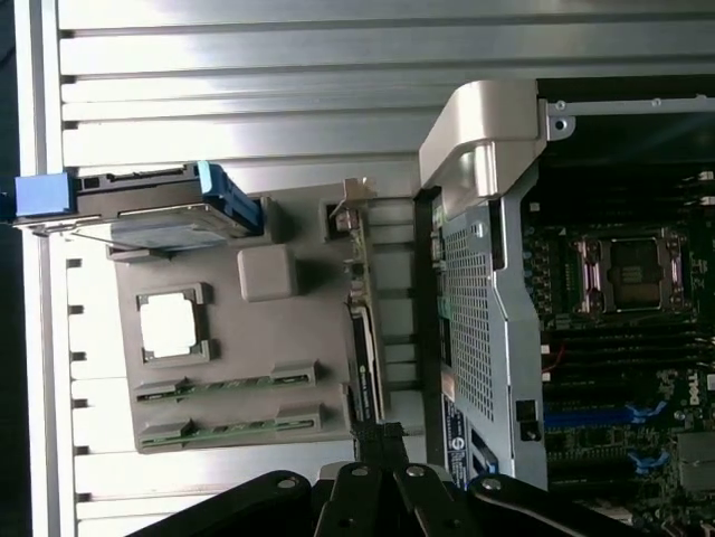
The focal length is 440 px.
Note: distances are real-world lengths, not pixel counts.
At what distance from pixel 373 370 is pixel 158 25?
352 mm

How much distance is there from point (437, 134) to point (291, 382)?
215 millimetres

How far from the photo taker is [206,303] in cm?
36.7

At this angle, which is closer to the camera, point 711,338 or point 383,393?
point 383,393

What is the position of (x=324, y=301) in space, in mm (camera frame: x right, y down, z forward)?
(-27, 23, 371)

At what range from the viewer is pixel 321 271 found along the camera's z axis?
372mm

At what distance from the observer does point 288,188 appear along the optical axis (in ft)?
1.224

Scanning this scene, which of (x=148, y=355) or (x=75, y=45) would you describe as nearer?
(x=148, y=355)

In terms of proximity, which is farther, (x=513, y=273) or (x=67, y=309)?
(x=67, y=309)

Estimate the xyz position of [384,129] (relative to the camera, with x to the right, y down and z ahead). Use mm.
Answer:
(25, -128, 389)

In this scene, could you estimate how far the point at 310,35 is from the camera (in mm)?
389

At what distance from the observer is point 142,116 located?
0.383m

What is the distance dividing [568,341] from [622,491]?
13.4 centimetres

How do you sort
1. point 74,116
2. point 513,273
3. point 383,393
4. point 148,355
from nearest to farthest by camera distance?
point 513,273, point 383,393, point 148,355, point 74,116

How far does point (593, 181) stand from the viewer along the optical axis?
1.211 ft

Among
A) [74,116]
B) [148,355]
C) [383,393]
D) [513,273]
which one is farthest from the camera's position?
[74,116]

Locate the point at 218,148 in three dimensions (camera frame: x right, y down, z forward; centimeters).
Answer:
(-12.1, -11.0, 38.4)

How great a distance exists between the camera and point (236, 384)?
1.166 ft

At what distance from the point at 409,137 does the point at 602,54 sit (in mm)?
193

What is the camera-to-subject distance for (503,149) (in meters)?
0.218

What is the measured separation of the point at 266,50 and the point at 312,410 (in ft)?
1.026

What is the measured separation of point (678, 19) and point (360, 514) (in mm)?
508

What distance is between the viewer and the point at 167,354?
1.159 ft
